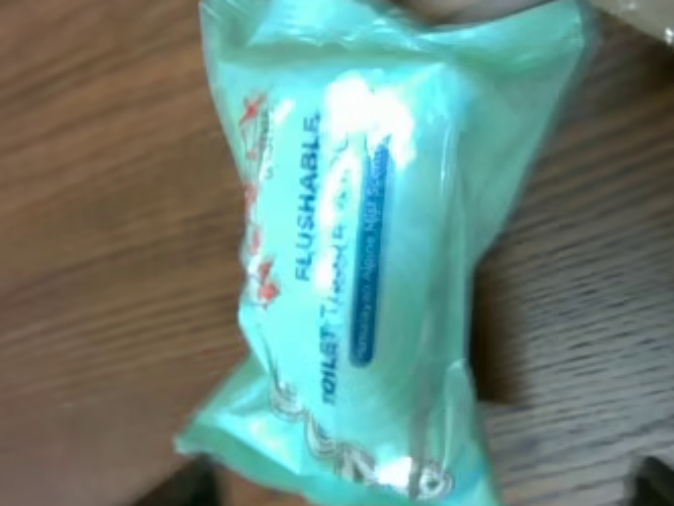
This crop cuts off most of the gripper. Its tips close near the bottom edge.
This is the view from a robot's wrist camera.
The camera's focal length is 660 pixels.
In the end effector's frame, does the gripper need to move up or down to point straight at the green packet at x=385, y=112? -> Go up.
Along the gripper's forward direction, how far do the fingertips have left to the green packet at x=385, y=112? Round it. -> Estimated 4 centimeters.
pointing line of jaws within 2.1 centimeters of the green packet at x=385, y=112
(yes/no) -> no
